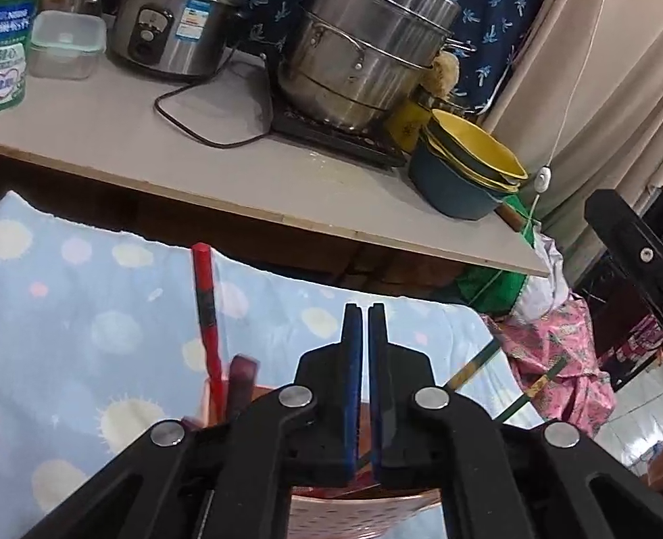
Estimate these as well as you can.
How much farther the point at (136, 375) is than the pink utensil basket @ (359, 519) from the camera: 3.8 inches.
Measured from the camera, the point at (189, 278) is 16.9 inches away.
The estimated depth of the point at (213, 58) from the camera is 28.2 inches.
